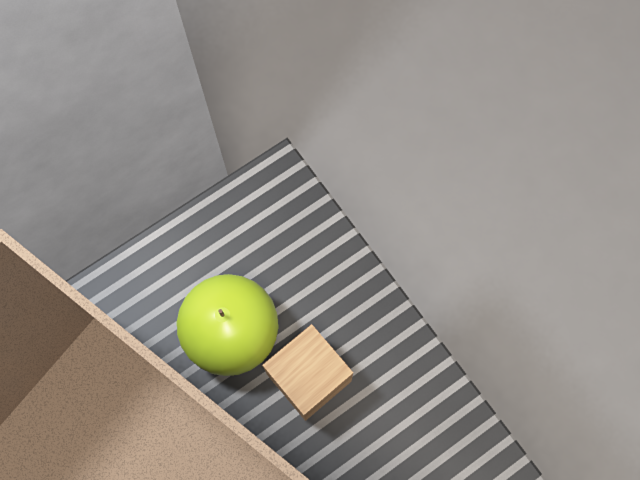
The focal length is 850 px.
hey which is further back, the spot at (22, 275) or the cube located at (308, 372)
cube located at (308, 372)

is the spot at (101, 242) more distant from the lens than the spot at (429, 371)
Yes or no?
yes

How far is the spot at (212, 13) from me, looking through this camera? Measure in mm.
1353

Checking: how far is the spot at (349, 208) from my camera right now? Measure in mm.
1254

Using depth, how far is the spot at (212, 13) from the cube located at (308, 372)? Measure in mm.
970

Estimate the distance from the camera to the spot at (530, 451). Measure in mm.
1149

